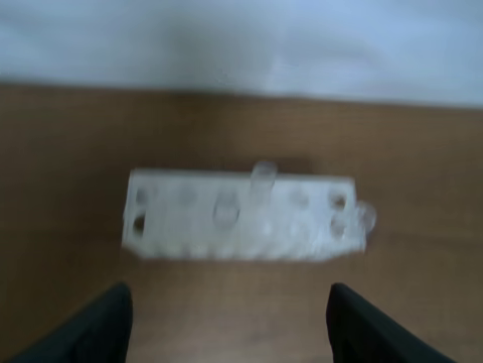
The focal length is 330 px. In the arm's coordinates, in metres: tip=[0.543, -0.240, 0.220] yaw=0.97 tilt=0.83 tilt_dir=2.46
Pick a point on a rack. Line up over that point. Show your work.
Rack: at (239, 216)
Where the gripper would land: (207, 305)
Offset right in the image ≈ 0.018 m
Offset up in the image ≈ 0.063 m
Image right, in the arm's axes = (cos(yaw), sin(yaw)) = (cos(0.97), sin(0.97)) = (0.565, 0.825)
Image up, in the arm's axes = (-sin(yaw), cos(yaw)) = (-0.825, 0.565)
Move = offset right × image right + offset up × image up = 0.018 × (0.565, 0.825) + 0.063 × (-0.825, 0.565) = (-0.042, 0.050) m
Target = tip + move = (0.543, -0.240) + (-0.042, 0.050) = (0.501, -0.190) m
Distance to move = √((-0.042)² + 0.050²) = 0.065 m
Lined up already (within 0.02 m)? 0.065 ≥ 0.02, so no
